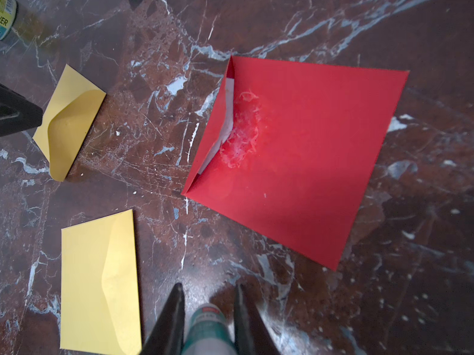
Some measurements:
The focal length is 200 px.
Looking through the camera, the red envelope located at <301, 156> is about 12.8 centimeters away.
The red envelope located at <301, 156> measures 10.9 centimeters across.
